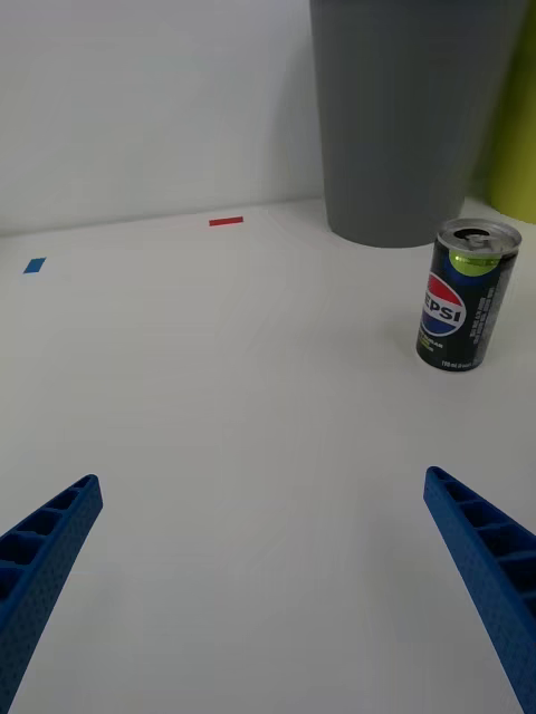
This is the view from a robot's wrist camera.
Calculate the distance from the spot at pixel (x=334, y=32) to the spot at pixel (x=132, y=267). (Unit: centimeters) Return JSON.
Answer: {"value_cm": 31}
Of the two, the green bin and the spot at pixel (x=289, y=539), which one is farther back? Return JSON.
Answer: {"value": "green bin"}
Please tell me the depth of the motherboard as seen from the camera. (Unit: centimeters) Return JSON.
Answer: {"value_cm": null}
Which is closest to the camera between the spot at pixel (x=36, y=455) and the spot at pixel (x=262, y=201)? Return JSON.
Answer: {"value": "spot at pixel (x=36, y=455)"}
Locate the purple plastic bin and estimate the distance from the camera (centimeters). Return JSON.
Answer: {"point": null, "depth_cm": null}
